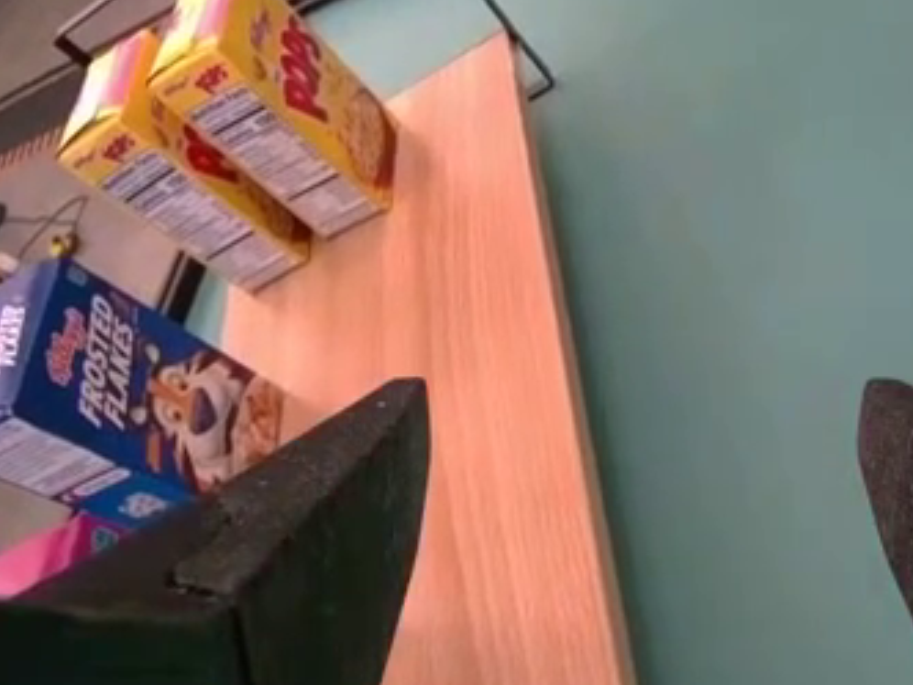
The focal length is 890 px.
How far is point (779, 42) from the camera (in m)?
0.436
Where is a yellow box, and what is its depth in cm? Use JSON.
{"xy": [133, 152], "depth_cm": 40.0}
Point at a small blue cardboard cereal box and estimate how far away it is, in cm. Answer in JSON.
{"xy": [108, 414], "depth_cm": 32.5}
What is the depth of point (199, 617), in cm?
5.5
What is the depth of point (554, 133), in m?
0.489
